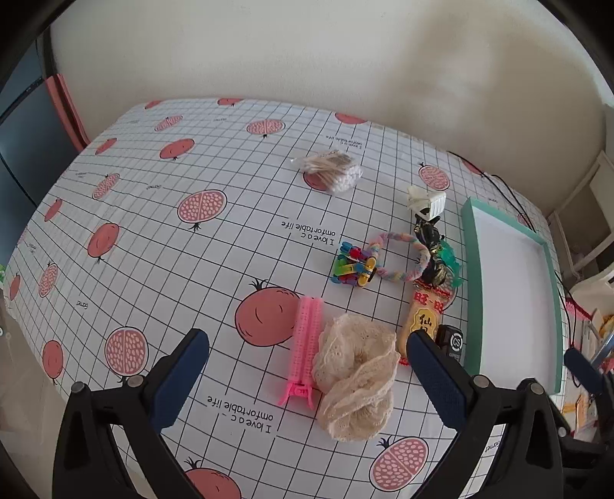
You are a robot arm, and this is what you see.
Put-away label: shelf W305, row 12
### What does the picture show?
A gripper's dark jaws reach over a table with a white grid cloth printed with red fruit, holding a pink comb-like item, a crumpled beige cloth, a snack packet, colourful small items and a white tray with a green rim.

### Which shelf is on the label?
Shelf W305

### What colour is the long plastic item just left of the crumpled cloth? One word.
Pink

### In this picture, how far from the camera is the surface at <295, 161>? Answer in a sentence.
I'd estimate 34.5 cm.

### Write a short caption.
Assorted small items lie on a fruit-patterned tablecloth beneath a robot gripper.

